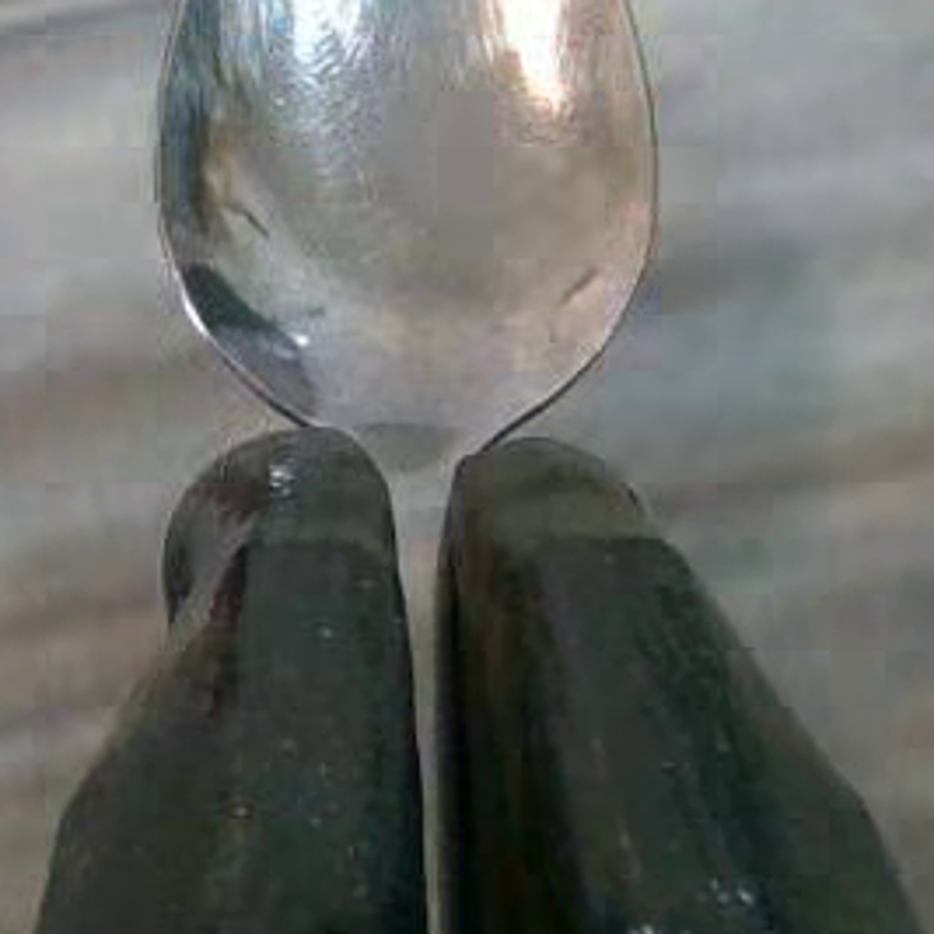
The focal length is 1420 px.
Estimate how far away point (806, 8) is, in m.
0.191
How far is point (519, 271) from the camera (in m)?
0.119
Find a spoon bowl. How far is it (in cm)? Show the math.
Pixel: (407, 82)
Edge pixels: (154, 157), (637, 53)
Size in pixels = √((637 − 154)² + (157 − 53)²) = 494 px
Real size ≈ 4.3 cm
Distance = focal length × real size / size in pixels = 1420 × 4.3 / 494 = 12.4 cm
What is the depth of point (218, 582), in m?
0.081
